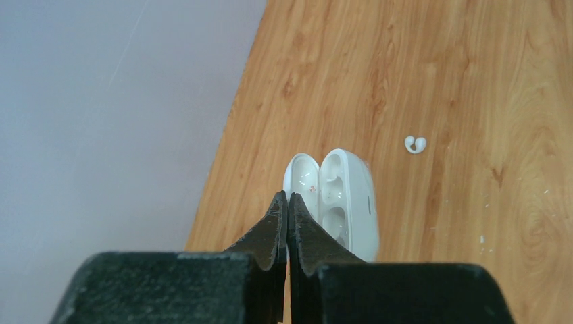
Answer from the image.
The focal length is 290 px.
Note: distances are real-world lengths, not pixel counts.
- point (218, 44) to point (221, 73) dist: 6.0 cm
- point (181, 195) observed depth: 57.4 cm
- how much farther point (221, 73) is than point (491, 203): 30.5 cm
